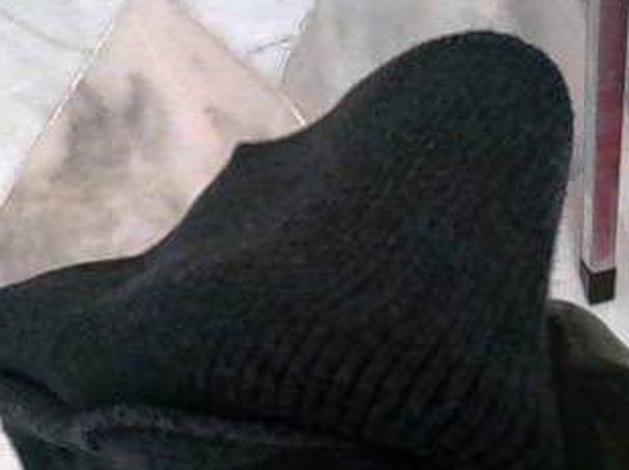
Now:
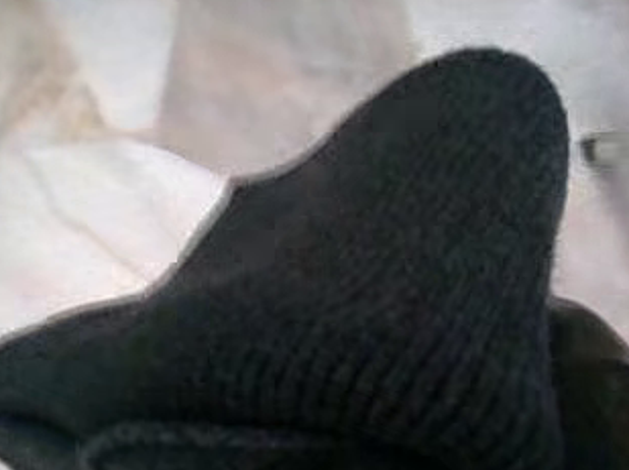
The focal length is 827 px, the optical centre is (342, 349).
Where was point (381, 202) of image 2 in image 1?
on the gripper
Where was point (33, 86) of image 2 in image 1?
out of view
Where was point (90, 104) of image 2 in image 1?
out of view
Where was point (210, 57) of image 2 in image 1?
out of view
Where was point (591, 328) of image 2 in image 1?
on the gripper
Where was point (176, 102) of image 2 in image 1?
out of view
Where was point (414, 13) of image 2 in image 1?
out of view
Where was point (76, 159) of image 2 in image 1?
out of view
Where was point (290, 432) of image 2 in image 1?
on the gripper
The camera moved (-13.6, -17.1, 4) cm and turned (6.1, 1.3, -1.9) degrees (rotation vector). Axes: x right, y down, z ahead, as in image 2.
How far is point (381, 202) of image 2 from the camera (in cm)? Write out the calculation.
Match in image 1: it moves with the camera, so can't triangulate
Depth by eye ≈ 6.7 cm
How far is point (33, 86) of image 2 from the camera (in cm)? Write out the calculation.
Match in image 1: out of view, so can't triangulate
Depth by eye ≈ 86.2 cm
